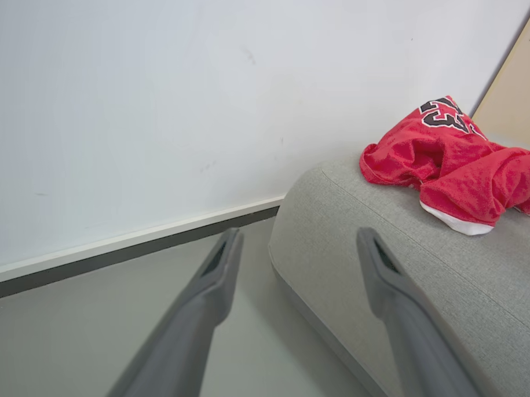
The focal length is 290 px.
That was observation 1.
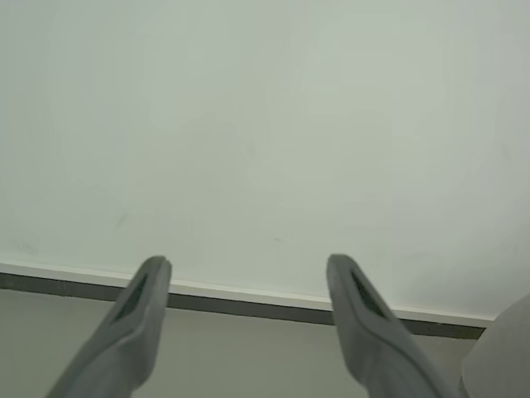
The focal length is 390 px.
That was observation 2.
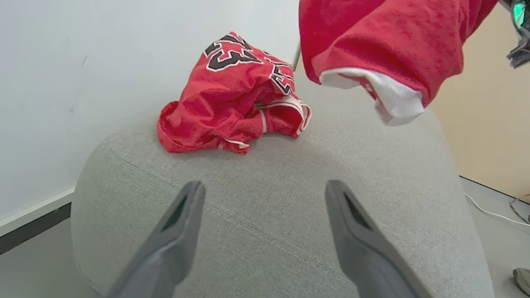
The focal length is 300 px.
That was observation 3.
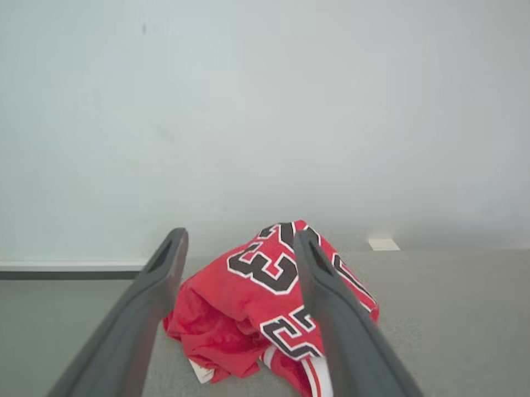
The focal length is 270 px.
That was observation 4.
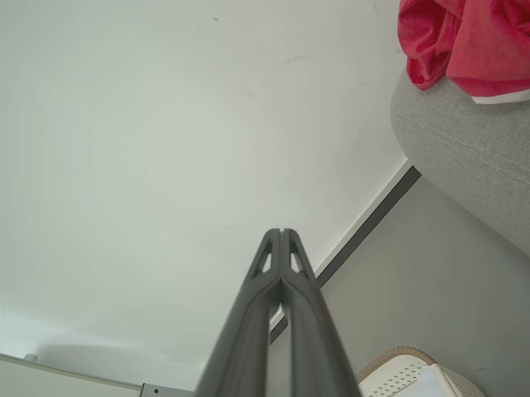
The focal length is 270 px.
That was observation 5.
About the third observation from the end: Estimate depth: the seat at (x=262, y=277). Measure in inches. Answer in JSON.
{"estimate_in": 11.9}
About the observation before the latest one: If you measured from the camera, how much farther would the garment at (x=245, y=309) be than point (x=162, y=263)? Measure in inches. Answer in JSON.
{"estimate_in": 5.4}
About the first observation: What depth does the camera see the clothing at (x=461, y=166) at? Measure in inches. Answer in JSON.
{"estimate_in": 13.9}
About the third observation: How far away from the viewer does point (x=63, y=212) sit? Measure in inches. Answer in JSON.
{"estimate_in": 23.8}
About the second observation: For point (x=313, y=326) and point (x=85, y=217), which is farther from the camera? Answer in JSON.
{"estimate": "point (x=313, y=326)"}
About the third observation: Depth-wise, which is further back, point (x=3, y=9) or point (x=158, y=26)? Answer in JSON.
{"estimate": "point (x=158, y=26)"}
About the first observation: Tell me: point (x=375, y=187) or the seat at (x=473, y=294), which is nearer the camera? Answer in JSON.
{"estimate": "seat at (x=473, y=294)"}
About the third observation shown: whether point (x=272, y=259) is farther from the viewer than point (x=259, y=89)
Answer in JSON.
{"estimate": false}
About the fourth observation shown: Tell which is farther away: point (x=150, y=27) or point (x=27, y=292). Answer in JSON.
{"estimate": "point (x=27, y=292)"}
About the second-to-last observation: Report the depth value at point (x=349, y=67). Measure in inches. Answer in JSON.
{"estimate_in": 17.9}
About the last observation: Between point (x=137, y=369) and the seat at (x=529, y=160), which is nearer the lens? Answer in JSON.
{"estimate": "seat at (x=529, y=160)"}
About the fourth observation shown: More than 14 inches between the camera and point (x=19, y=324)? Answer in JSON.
{"estimate": true}
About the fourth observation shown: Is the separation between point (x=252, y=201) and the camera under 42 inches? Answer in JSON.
{"estimate": true}
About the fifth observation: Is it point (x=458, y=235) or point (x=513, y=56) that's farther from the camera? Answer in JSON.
{"estimate": "point (x=458, y=235)"}
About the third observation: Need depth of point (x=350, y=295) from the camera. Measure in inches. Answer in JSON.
{"estimate_in": 11.2}
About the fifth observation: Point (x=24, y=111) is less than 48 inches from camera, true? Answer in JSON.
{"estimate": true}
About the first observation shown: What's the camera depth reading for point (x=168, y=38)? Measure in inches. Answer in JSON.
{"estimate_in": 16.4}
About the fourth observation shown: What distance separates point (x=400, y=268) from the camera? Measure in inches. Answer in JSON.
{"estimate_in": 16.6}
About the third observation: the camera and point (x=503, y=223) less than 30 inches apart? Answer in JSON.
{"estimate": false}
